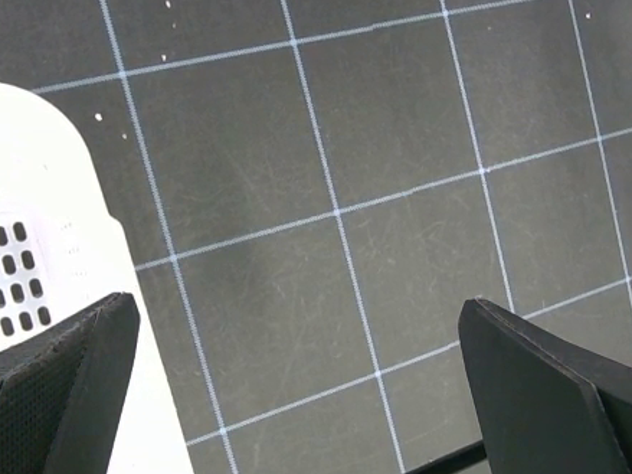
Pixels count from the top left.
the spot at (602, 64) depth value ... 41.8 centimetres
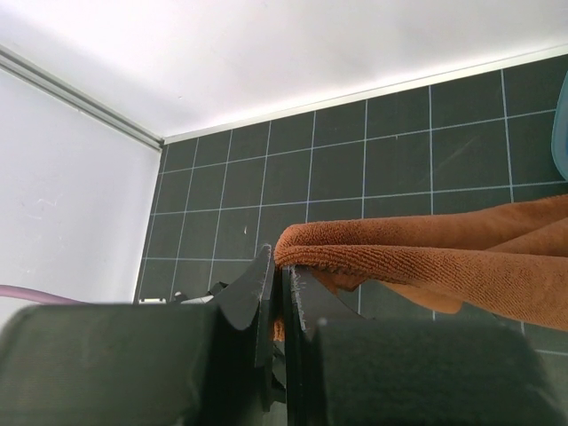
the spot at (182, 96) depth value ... 73.2 centimetres
